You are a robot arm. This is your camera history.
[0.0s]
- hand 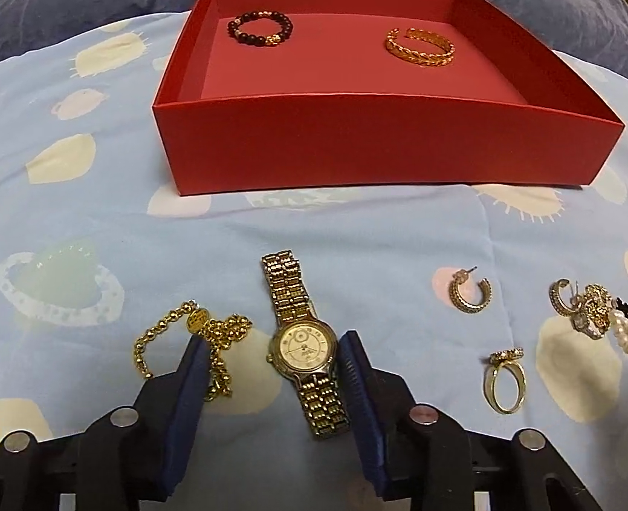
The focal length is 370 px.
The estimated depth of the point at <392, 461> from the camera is 0.069 m.
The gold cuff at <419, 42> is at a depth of 0.276 m.
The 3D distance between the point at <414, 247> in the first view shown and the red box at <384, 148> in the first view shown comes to 0.043 m.
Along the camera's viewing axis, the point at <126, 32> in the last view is 0.266 m out.
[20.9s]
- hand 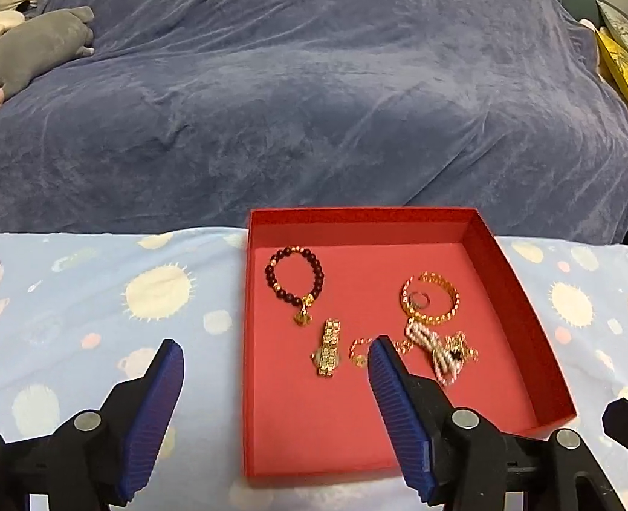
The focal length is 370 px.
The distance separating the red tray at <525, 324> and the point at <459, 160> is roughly 0.586 m.
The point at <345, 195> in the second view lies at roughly 0.803 m from the camera.
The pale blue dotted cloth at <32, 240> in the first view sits 0.140 m from the camera.
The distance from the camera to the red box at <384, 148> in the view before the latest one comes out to 0.152 m.
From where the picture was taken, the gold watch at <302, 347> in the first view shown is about 0.118 m away.
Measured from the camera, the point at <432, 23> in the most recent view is 0.962 m away.
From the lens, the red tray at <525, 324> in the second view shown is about 0.288 m away.
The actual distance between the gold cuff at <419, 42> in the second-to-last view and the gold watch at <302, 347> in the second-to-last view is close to 0.281 m.
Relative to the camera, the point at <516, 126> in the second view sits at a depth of 0.767 m.
